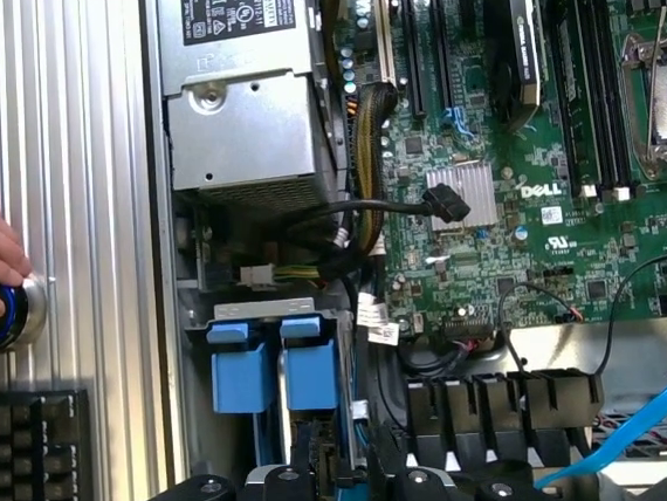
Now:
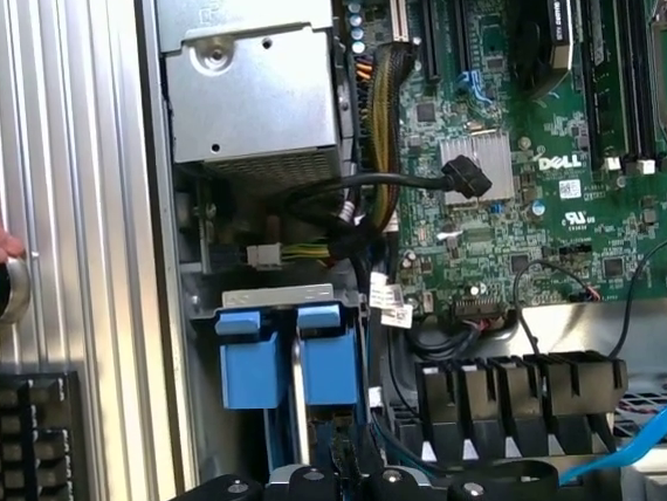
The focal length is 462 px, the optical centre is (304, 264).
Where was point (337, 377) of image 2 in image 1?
[317, 383]
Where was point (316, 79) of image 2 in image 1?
[297, 116]
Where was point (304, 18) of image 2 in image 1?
[287, 65]
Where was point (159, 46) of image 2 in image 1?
[162, 90]
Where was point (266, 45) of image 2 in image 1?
[254, 88]
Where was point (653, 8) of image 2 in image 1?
[622, 50]
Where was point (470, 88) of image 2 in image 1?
[453, 123]
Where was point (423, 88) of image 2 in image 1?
[410, 123]
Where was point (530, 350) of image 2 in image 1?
[515, 368]
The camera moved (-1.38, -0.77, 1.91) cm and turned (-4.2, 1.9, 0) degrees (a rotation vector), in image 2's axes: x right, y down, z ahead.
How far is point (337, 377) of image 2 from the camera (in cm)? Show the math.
In image 1: (317, 383)
Lens distortion: small
Corrected for the turn = (317, 383) rotated by (4.2, -1.9, 0) degrees = (302, 347)
Disparity in x = 302 − 337 = -35 px
Pixels from centre = 302 − 304 = -2 px
Depth = (focal length × move right − pixels from centre × move ahead) / disparity = (462 × (-1.38) − (-2) × 1.91) / (-35) = (-637.56 − (-3.82)) / (-35) = -633.74 / (-35) = 18.1 cm
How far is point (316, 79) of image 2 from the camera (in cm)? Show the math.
In image 1: (297, 116)
Lens distortion: small
Corrected for the turn = (297, 116) rotated by (4.2, -1.9, 0) degrees = (281, 78)
Disparity in x = 281 − 316 = -35 px
Pixels from centre = 281 − 304 = -23 px
Depth = (focal length × move right − pixels from centre × move ahead) / disparity = (462 × (-1.38) − (-23) × 1.91) / (-35) = (-637.56 − (-43.93)) / (-35) = -593.63 / (-35) = 17.0 cm
